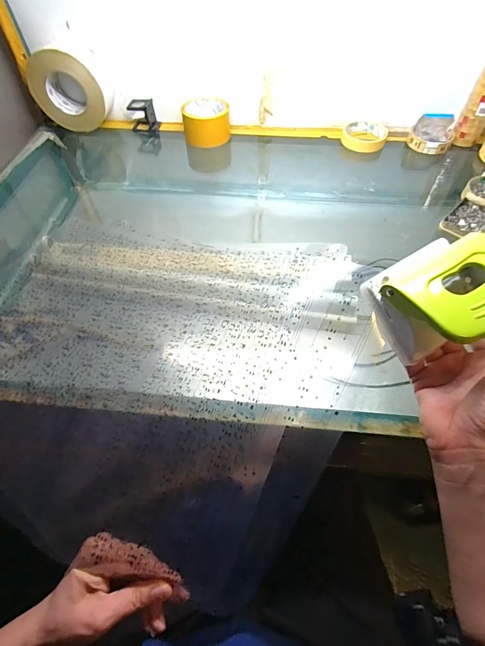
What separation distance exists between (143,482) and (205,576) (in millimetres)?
96

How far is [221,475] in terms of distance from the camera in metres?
0.276

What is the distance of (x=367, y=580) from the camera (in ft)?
1.388

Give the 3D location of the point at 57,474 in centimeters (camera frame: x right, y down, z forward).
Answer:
(-18.0, 14.8, 33.0)

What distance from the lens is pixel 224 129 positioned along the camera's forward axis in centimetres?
69.3

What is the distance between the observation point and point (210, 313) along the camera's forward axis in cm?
34.8

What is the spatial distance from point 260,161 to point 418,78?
0.363 meters

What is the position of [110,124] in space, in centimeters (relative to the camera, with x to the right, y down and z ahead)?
(-29.0, -43.6, 74.5)

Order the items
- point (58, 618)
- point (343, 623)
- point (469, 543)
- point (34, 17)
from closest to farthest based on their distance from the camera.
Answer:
1. point (469, 543)
2. point (58, 618)
3. point (343, 623)
4. point (34, 17)

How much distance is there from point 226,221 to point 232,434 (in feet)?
2.591

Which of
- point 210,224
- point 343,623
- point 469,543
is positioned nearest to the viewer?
point 469,543

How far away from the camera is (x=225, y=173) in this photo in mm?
842

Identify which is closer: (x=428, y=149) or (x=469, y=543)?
(x=469, y=543)

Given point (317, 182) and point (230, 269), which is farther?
point (317, 182)

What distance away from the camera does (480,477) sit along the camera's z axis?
23.8 centimetres

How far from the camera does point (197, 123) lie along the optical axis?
66.5 centimetres

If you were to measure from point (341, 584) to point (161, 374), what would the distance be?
1.198 ft

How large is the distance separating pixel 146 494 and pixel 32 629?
0.464 ft

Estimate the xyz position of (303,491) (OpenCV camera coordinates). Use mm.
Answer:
(50, 139, 279)

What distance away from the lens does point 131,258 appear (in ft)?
1.559

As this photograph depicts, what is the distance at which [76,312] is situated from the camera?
445 millimetres

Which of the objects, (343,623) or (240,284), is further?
(343,623)

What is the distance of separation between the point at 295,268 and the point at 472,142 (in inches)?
24.76
